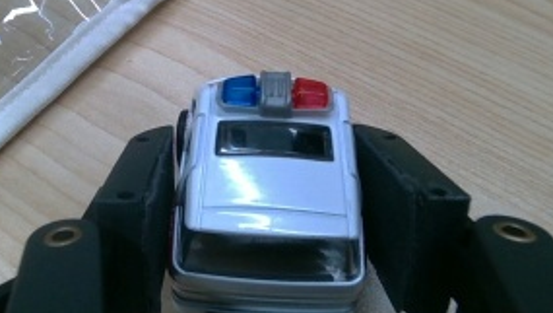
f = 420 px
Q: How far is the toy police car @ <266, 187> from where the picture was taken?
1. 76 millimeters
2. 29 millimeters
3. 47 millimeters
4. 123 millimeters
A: 1.
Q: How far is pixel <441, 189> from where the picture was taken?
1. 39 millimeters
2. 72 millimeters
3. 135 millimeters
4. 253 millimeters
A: 2.
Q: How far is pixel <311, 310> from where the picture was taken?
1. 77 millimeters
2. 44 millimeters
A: 1.
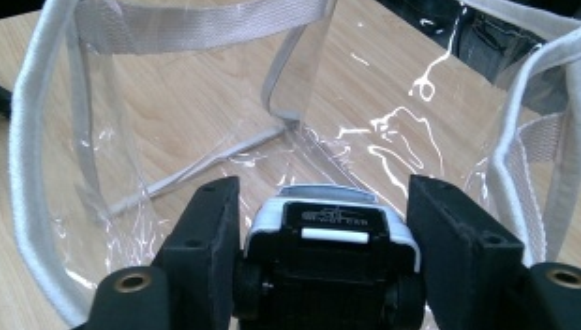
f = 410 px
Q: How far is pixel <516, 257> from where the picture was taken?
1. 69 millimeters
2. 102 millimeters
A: 1.
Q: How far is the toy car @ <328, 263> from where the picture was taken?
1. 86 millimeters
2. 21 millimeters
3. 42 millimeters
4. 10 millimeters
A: 1.
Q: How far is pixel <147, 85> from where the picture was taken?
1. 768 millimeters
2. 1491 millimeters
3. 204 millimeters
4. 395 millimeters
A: 4.
